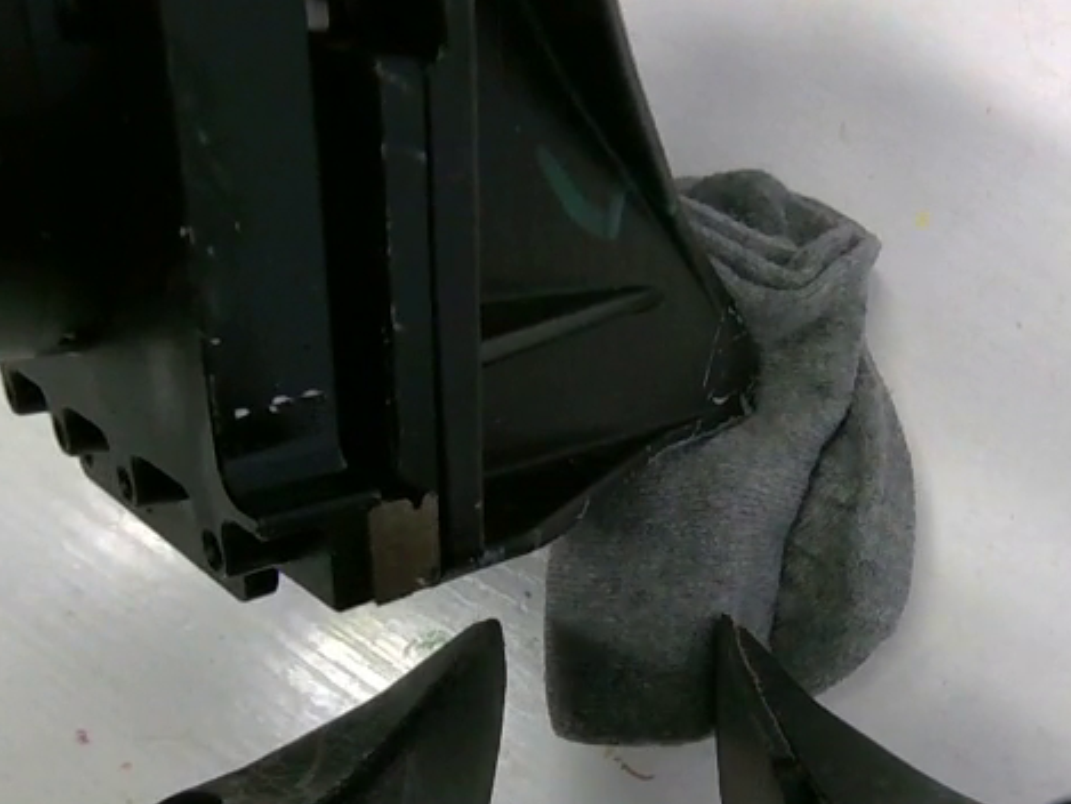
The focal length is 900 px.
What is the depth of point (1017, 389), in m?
0.172
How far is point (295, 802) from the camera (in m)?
0.076
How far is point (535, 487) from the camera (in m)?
0.109
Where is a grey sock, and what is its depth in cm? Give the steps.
Position in the image: (772, 524)
Opposite edges: (669, 740), (855, 224)
Size in the image = sqrt((855 - 669)^2 + (740 - 224)^2) = 548 px
True size ≈ 9.5 cm
Distance from the camera = focal length * true size / size in the image = 900 * 9.5 / 548 = 15.6 cm
